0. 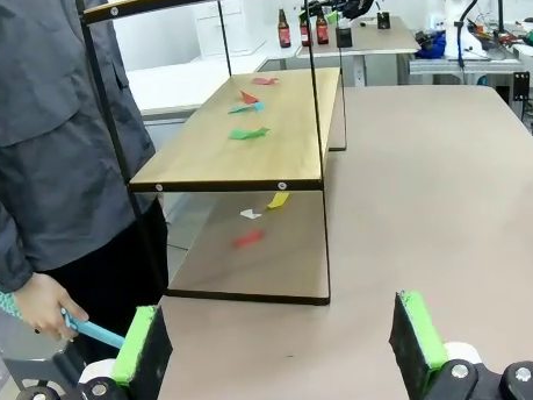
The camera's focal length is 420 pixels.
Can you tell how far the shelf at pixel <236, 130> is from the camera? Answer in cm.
50.1 cm

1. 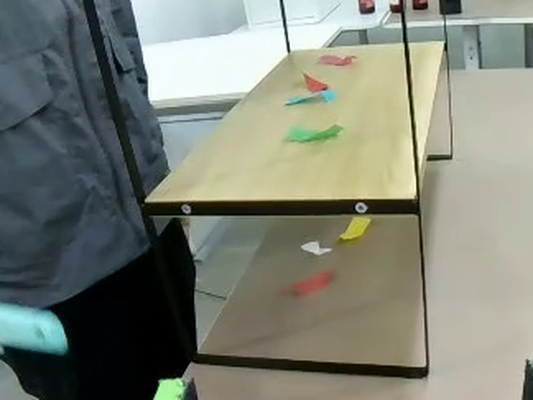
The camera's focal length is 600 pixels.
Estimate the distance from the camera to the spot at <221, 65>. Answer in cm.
143.0 cm

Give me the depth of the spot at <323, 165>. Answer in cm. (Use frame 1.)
43.6 cm

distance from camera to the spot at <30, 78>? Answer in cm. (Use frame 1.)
56.8 cm

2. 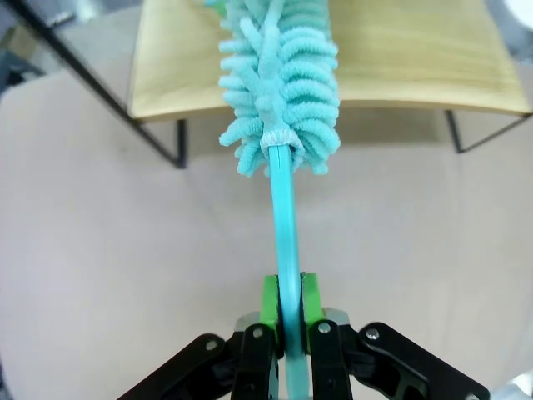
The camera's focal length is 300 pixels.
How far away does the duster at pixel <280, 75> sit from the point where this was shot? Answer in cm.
13.7 cm

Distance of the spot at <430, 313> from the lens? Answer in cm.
35.7 cm

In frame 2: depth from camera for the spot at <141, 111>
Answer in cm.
21.8 cm

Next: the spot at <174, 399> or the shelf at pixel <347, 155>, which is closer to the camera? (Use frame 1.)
The spot at <174, 399>

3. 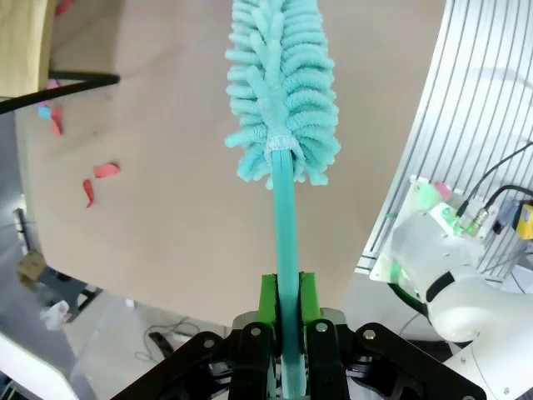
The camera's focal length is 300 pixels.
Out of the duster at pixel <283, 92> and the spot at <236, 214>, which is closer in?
The duster at pixel <283, 92>

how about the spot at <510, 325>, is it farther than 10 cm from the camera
Yep

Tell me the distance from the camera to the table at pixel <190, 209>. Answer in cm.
42.8 cm

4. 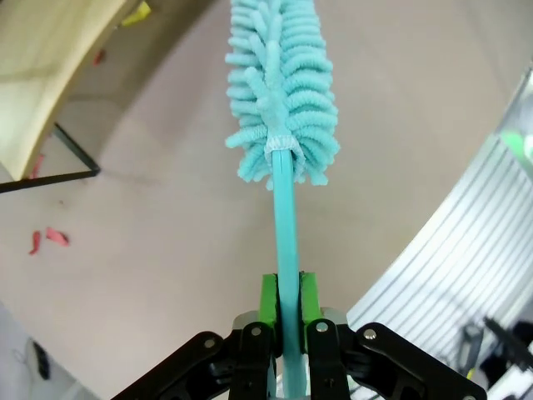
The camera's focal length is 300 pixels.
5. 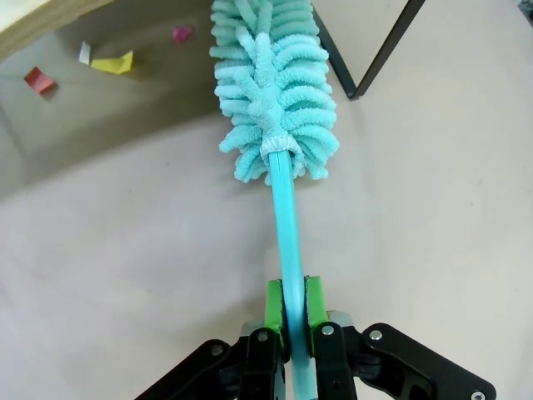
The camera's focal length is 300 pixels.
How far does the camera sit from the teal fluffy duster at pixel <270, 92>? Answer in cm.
13.4 cm

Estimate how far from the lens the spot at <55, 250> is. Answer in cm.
19.8 cm

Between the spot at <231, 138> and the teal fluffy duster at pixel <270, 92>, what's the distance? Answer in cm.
3.0 cm

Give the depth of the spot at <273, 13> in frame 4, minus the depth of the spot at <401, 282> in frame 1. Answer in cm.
-41.3 cm

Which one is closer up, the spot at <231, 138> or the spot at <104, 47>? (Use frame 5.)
The spot at <231, 138>

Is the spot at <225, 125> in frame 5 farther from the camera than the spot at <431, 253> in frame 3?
Nope

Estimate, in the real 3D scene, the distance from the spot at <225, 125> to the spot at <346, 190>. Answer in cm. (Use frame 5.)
10.4 cm

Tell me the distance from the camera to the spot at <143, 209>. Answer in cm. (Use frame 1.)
44.1 cm

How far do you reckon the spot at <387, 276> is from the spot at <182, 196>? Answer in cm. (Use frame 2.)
28.0 cm

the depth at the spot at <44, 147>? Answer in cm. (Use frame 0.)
55.5 cm

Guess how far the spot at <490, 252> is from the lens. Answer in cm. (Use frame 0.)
48.8 cm

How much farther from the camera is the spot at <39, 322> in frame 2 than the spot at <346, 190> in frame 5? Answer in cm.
11.8 cm

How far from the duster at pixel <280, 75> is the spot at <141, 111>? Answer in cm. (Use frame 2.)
13.5 cm

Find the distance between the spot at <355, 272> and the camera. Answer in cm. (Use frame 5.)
21.5 cm

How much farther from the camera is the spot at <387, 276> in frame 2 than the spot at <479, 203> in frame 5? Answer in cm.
13.0 cm

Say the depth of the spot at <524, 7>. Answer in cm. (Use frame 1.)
196.4 cm

